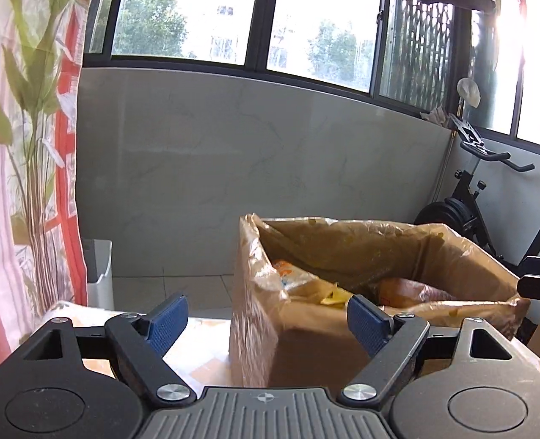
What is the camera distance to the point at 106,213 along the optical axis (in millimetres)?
1322

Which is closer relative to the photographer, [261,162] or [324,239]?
[324,239]

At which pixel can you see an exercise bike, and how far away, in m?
(475,218), 1.464 m

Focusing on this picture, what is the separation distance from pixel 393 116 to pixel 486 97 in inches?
32.85

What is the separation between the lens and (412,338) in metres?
0.083

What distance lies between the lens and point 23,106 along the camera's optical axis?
35.6cm

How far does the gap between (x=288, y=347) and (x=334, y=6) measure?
6.027 feet

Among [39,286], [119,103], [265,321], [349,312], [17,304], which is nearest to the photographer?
[349,312]

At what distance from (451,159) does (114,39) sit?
208.8 cm

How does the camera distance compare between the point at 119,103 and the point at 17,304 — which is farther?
the point at 119,103

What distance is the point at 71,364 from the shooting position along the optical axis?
0.064 metres

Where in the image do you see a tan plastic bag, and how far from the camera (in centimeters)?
[357,243], 40.1 centimeters

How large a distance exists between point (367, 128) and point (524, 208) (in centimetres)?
102.5

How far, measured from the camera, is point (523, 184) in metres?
1.359

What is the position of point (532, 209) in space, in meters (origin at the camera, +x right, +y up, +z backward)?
(1.434, 0.062, -1.290)

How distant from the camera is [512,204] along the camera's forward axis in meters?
1.432

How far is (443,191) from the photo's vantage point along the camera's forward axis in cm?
191.1

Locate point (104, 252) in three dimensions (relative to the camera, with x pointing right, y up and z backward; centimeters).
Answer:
(-57.4, -11.1, -99.2)

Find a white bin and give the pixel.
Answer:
[99,272]

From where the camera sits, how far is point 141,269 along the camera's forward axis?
148.3 centimetres
